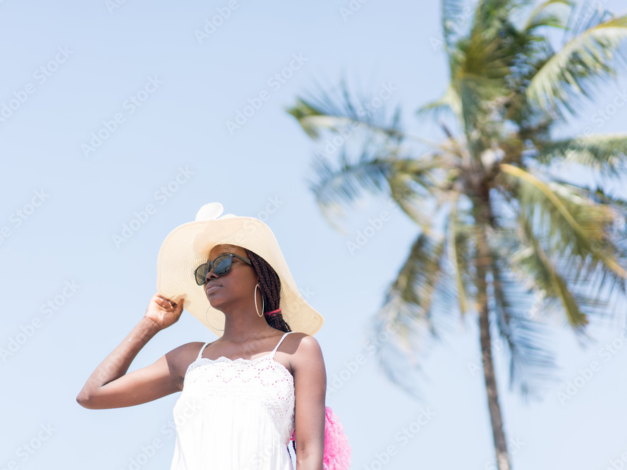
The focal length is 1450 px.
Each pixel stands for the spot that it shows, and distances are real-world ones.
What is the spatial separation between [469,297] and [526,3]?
5941mm

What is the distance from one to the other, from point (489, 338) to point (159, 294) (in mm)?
15874

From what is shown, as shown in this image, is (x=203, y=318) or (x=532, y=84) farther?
(x=532, y=84)

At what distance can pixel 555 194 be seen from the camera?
21656 millimetres

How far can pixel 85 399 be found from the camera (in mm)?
6933

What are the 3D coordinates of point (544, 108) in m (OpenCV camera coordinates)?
(3.71, -2.04, 23.23)

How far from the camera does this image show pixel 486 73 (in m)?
22.9

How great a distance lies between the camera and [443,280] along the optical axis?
22.7 metres

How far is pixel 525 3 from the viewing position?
24.7 meters

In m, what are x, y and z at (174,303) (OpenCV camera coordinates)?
(-0.73, 0.36, 7.59)

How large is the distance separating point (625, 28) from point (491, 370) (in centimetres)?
573

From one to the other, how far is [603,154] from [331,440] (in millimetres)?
16327

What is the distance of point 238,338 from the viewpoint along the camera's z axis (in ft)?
22.4

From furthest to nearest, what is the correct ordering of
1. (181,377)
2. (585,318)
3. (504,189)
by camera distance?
(504,189), (585,318), (181,377)

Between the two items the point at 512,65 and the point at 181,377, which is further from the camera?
the point at 512,65

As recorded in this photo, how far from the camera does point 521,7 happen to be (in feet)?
80.9

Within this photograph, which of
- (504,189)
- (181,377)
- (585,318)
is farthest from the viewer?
(504,189)

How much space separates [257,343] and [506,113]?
60.2 ft

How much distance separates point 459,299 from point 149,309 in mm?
14512

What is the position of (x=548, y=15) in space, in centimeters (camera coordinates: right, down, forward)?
(404, -379, 2494)

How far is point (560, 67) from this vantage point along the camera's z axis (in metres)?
22.5

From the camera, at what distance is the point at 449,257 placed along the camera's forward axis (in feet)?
74.0

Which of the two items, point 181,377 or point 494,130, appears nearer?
point 181,377
